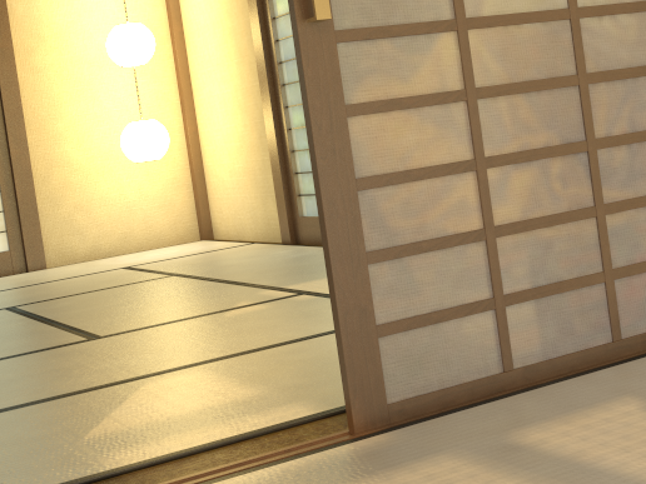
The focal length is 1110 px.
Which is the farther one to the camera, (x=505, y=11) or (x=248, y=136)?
(x=248, y=136)

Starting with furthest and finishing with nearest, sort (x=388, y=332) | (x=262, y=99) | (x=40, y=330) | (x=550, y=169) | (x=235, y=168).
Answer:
(x=235, y=168), (x=262, y=99), (x=40, y=330), (x=550, y=169), (x=388, y=332)

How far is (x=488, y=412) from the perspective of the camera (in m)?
2.71

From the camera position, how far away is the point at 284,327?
14.1 ft

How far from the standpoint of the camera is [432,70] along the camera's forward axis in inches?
109

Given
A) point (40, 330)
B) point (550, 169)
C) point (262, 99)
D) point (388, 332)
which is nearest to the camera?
point (388, 332)

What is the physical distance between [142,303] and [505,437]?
3351mm

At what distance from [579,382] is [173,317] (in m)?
2.47

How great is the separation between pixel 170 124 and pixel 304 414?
6131mm

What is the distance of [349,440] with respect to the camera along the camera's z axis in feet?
8.64

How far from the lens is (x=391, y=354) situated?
2.74 metres

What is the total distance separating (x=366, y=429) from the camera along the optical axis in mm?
2699

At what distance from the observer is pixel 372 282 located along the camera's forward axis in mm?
2711

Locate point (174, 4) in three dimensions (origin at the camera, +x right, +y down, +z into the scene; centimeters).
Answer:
(-118, -188, 869)

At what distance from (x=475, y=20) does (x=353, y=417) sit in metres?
1.05

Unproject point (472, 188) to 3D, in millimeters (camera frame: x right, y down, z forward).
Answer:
(383, -138, 2844)

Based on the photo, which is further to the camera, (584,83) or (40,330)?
(40,330)

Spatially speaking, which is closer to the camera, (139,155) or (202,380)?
(202,380)

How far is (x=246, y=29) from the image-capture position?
7725mm

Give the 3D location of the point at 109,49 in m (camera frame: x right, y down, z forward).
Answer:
(-1.55, -1.40, 7.97)

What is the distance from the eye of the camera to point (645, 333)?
3.12m

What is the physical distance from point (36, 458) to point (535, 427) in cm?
126

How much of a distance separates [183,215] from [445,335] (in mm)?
6225
